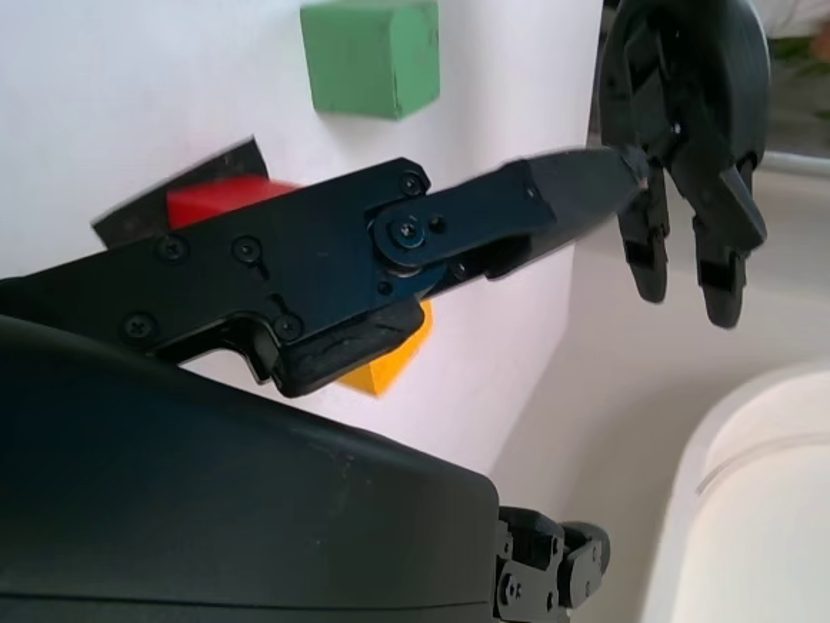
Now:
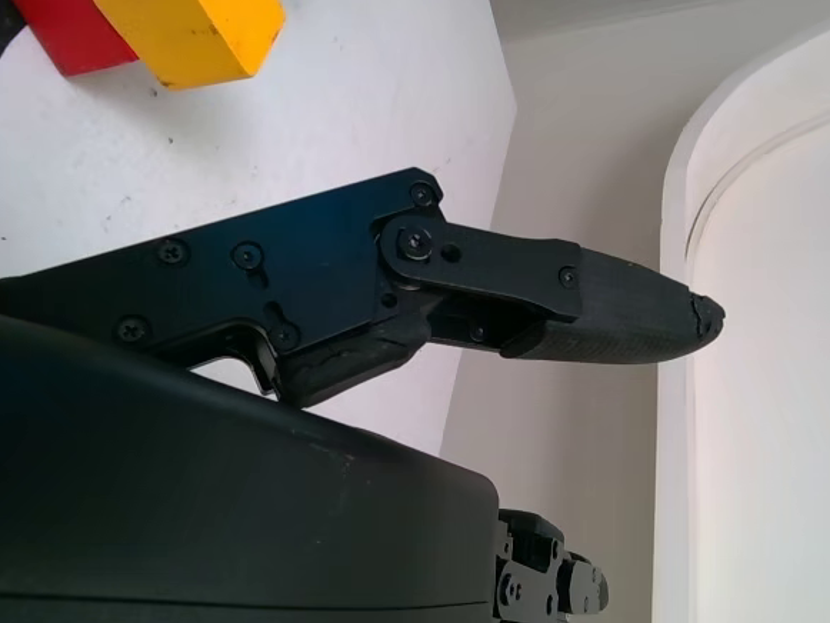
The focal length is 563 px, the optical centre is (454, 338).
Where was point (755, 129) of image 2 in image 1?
[780, 415]
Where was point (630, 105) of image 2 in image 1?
[668, 347]
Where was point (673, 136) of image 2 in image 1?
[701, 392]
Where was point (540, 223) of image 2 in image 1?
[552, 430]
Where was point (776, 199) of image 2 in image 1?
[786, 490]
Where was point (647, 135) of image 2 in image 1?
[677, 381]
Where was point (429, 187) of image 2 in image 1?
on the gripper
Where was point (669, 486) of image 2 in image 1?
out of view
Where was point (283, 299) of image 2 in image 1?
on the gripper
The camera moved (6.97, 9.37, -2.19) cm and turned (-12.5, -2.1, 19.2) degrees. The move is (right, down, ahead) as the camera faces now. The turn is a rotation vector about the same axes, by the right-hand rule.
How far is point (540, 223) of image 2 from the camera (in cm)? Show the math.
In image 1: (552, 430)
Lens distortion: small
With the camera's turn undone = (552, 430) rotated by (12.5, 2.1, -19.2) degrees = (577, 268)
Shift in y = 268 - 223 = 45 px
Pixels from centre = 268 - 338 = -70 px
Depth = (focal length * move down - pixels from centre * move ahead) / shift = (563 * 9.37 - (-70) * (-2.19)) / 45 = (5275.31 - 153.3) / 45 = 5122.01 / 45 = 113.8 cm
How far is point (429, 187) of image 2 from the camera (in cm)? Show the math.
In image 1: it moves with the camera, so can't triangulate
Estimated depth ≈ 9.8 cm
